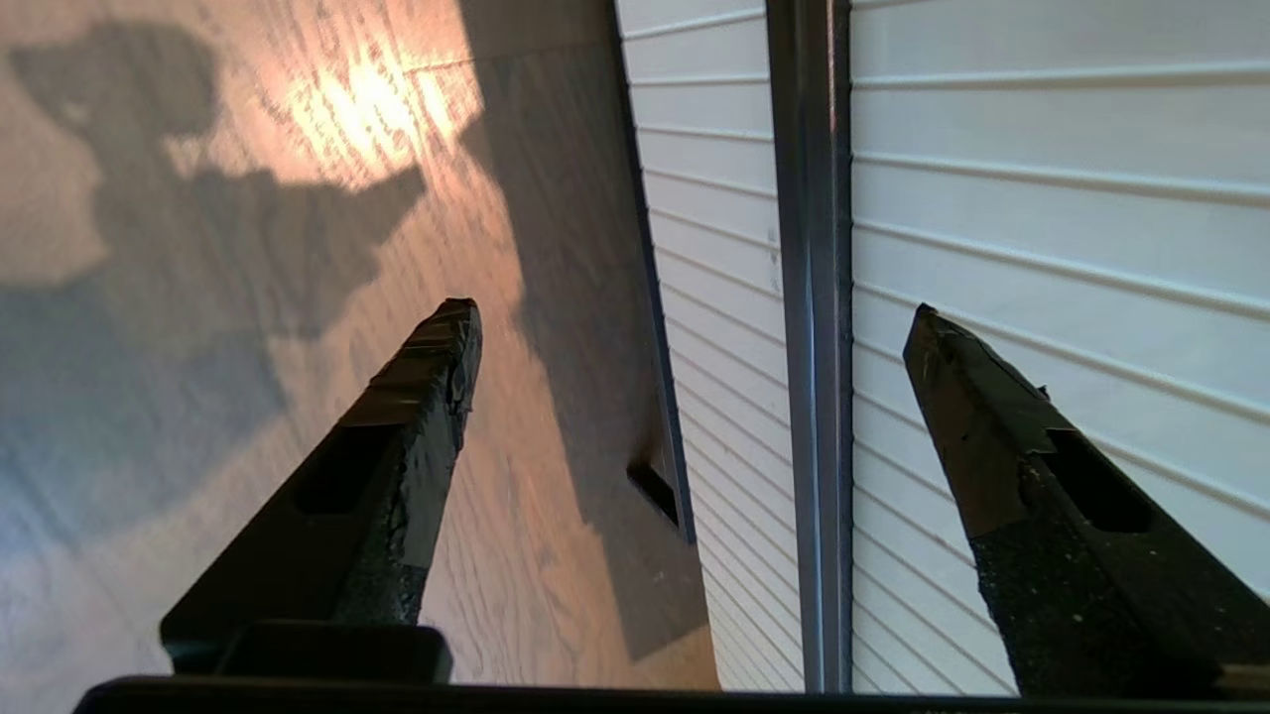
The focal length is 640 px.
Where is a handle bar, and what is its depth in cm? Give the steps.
Location: (813, 347)
Opposite edges: (787, 346), (851, 344)
Apparent size = √((851 − 787)² + (346 − 344)²) = 64 px
Real size ≈ 2.2 cm
Distance from the camera = focal length × real size ÷ apparent size = 640 × 2.2 ÷ 64 = 22.0 cm
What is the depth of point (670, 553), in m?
0.603
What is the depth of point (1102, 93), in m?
0.129
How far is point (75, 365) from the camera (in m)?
0.348
